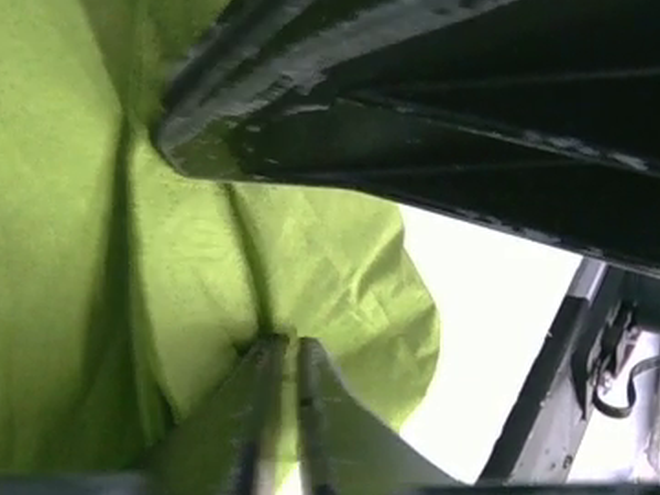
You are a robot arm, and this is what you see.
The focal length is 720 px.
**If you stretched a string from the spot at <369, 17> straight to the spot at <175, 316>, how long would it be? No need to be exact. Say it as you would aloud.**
six centimetres

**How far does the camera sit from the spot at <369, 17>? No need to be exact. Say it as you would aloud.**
eight centimetres

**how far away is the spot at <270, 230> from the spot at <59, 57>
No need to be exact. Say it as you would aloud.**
five centimetres

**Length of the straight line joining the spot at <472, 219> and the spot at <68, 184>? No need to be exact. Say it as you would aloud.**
six centimetres

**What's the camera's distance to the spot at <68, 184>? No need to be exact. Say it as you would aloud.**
ten centimetres

